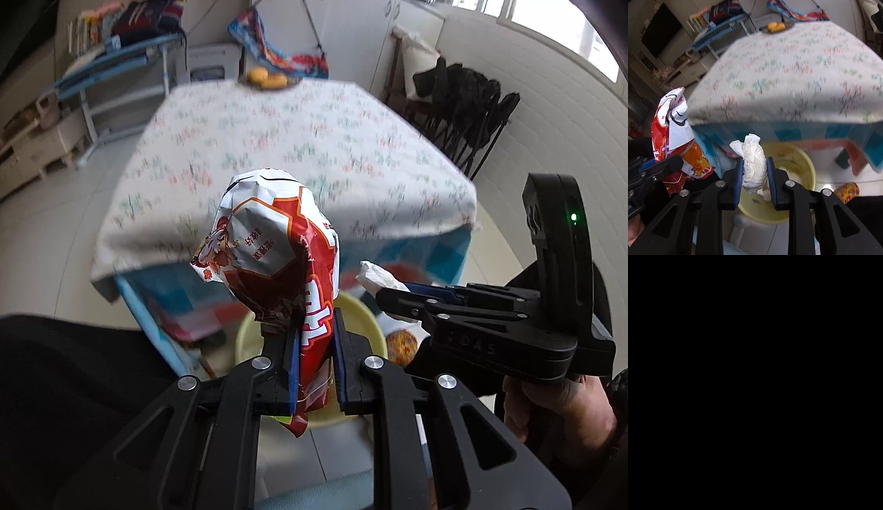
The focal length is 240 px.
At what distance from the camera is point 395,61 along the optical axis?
110.1 centimetres

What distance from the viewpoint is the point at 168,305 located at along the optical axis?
10.82 inches

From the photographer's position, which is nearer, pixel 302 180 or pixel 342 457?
pixel 302 180

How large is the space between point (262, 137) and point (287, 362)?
0.310 meters

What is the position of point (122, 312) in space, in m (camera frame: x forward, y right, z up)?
(0.533, -0.557, -0.170)

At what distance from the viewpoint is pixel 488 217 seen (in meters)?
1.063

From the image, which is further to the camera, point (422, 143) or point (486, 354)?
point (422, 143)

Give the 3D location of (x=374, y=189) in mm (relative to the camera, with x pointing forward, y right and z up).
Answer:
(263, 70, 74)

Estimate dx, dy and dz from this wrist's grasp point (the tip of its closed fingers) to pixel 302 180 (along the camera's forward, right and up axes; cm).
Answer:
(12.4, -1.0, 11.6)

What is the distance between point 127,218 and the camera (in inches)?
7.30

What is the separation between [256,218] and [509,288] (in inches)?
7.45

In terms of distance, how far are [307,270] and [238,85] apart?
567 millimetres

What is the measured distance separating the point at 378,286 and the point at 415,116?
5.508ft

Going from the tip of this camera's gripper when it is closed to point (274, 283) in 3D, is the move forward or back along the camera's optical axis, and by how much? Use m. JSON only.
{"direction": "back", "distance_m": 0.029}

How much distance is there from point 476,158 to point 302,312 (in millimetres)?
1358

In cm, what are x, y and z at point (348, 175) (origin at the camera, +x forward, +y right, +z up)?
(27.4, 4.3, 9.4)

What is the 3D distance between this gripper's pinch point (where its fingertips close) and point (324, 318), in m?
0.035

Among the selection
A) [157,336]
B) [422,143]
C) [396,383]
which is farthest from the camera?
[422,143]

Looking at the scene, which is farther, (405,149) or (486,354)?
(405,149)

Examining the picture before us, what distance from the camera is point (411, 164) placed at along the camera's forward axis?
32.0 centimetres

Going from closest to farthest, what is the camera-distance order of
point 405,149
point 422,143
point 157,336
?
1. point 157,336
2. point 405,149
3. point 422,143

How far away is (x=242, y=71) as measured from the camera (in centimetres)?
102.3

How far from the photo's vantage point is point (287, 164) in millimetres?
272

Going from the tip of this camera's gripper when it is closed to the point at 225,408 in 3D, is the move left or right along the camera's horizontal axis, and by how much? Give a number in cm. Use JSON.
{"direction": "left", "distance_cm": 2.4}

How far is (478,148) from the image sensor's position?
0.865 meters

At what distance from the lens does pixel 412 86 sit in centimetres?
104.0

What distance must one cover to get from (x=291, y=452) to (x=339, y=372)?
1.712 feet
